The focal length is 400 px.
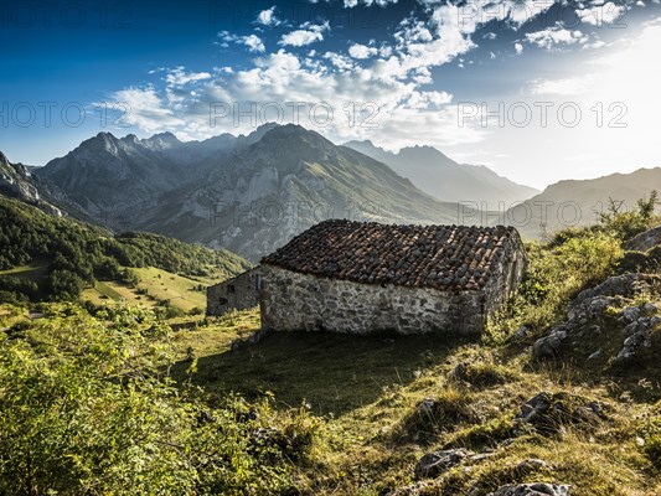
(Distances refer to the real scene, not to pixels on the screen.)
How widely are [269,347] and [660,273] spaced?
14.5 m

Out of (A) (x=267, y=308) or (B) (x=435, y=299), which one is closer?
(B) (x=435, y=299)

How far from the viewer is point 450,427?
727 cm

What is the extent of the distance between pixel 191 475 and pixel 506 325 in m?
12.0

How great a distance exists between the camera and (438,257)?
16.7 meters

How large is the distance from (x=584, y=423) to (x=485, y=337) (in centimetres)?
759

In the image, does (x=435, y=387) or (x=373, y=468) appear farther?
(x=435, y=387)

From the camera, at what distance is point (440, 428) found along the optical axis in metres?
7.30

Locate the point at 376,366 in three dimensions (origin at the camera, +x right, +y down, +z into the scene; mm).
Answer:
(1489, 3851, 12831)

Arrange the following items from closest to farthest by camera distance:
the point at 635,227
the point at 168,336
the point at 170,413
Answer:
1. the point at 170,413
2. the point at 168,336
3. the point at 635,227

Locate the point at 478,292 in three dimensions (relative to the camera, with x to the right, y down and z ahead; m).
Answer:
(5.30, 1.59, 14.19)

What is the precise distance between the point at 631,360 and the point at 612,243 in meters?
10.0

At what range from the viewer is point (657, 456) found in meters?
4.63

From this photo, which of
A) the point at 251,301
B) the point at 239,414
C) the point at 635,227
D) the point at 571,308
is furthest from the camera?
the point at 251,301

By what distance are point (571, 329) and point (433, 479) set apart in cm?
752

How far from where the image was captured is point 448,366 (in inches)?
456

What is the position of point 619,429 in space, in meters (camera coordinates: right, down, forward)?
(4.08, 2.57, 5.57)

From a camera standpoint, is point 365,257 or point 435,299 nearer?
point 435,299

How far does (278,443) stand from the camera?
735cm

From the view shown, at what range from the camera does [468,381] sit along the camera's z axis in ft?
30.2

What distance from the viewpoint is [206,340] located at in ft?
66.2

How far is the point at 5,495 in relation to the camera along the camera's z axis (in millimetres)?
4238

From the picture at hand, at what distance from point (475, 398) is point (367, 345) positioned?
7.34 meters
